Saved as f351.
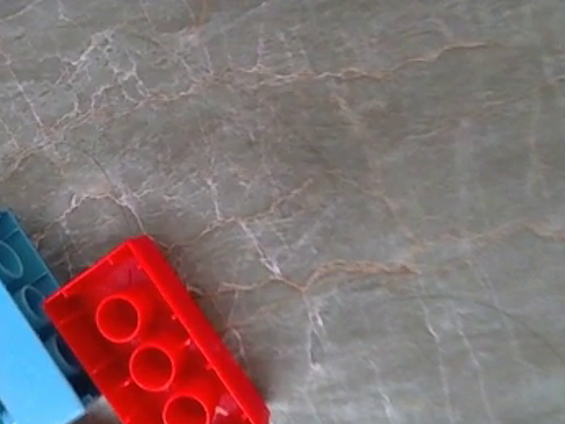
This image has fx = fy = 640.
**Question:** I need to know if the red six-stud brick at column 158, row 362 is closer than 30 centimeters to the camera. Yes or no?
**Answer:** yes

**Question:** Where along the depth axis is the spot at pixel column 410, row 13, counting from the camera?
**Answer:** 18 centimeters

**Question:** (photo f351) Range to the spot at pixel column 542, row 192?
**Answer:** 18 centimeters

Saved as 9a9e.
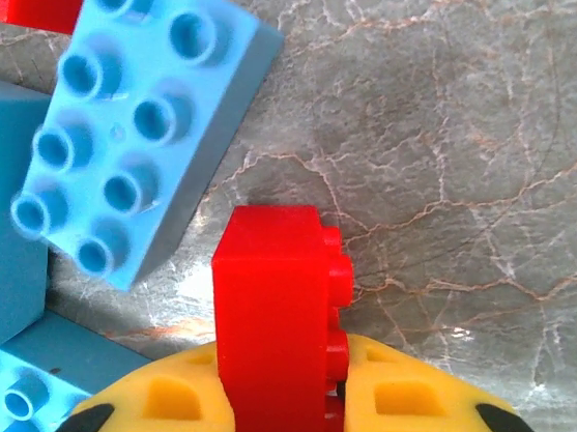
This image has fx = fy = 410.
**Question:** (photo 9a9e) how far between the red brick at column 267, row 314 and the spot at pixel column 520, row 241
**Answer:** 6 centimeters

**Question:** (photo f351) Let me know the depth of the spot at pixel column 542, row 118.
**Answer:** 18 centimeters

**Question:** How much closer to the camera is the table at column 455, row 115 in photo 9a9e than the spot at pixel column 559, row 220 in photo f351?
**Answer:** 10 centimeters

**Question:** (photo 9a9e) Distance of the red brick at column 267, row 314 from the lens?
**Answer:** 7 centimeters

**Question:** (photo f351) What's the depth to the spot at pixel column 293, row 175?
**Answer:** 19 centimeters

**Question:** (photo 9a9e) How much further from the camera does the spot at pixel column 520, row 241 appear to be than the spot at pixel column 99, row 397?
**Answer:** 2 centimeters

